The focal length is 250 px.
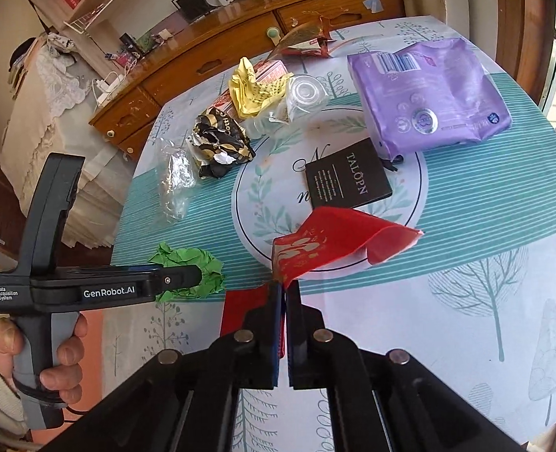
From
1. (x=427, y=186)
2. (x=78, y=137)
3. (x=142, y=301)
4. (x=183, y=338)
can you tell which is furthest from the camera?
(x=78, y=137)

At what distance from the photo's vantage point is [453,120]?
0.14m

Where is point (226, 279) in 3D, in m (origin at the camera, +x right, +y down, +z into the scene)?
(-0.051, 0.053, 0.234)

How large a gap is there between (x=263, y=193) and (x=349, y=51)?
289 mm

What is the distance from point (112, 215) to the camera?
4.234 feet

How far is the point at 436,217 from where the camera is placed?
174 mm

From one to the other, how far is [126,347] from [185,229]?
186 millimetres

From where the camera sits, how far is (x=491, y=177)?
0.527 ft

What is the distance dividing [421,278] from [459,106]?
0.14m

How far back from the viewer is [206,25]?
2.027 ft

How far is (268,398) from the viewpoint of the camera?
6.65 inches

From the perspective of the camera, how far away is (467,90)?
140 millimetres

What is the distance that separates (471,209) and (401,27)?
1.287 ft

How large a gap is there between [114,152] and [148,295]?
118.2cm

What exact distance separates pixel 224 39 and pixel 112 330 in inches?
28.63

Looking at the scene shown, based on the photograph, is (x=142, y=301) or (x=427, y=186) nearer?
(x=142, y=301)

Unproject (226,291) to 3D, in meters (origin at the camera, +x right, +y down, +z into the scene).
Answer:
(-0.049, 0.062, 0.225)

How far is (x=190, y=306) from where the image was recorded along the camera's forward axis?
23.9 centimetres

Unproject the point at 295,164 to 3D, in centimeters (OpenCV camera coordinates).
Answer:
(1.9, -6.6, 25.9)

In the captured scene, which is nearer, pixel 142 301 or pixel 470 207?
pixel 142 301

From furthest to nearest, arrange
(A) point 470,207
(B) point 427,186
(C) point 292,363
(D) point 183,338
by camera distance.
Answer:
(D) point 183,338 → (B) point 427,186 → (A) point 470,207 → (C) point 292,363

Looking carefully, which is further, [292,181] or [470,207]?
[292,181]

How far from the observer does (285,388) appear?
0.552 ft
